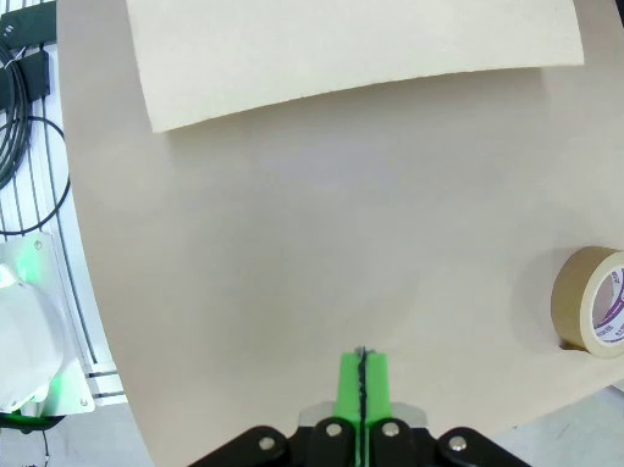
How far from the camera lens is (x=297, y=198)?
1.180 ft

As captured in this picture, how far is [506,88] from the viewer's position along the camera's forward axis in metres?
0.369

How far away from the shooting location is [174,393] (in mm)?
363

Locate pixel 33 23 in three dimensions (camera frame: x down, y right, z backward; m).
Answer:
(-0.278, -0.367, -0.441)

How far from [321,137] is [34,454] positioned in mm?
1663

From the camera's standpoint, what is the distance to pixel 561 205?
38.3 cm

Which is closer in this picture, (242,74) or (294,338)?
(242,74)

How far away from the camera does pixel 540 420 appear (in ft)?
4.667

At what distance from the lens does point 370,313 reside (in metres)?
0.373

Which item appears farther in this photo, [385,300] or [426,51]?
[385,300]

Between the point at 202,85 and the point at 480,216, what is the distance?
264 mm

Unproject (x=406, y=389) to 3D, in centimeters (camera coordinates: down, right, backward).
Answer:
(14.6, 8.7, -38.3)

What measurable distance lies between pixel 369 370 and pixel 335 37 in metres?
0.204

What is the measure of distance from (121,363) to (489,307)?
13.61 inches

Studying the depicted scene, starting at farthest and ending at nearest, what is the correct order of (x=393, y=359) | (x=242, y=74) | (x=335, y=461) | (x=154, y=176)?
(x=393, y=359) > (x=154, y=176) > (x=242, y=74) > (x=335, y=461)

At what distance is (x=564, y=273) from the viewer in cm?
38.1

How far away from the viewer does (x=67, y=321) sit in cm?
48.4

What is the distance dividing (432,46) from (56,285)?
0.490 metres

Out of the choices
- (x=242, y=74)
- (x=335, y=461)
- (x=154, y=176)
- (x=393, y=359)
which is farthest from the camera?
(x=393, y=359)

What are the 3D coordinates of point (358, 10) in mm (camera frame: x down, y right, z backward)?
(-140, 27, -248)

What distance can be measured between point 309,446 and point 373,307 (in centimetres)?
28.0

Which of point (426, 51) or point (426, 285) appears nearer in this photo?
point (426, 51)

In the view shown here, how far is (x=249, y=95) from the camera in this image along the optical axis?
25.5 centimetres
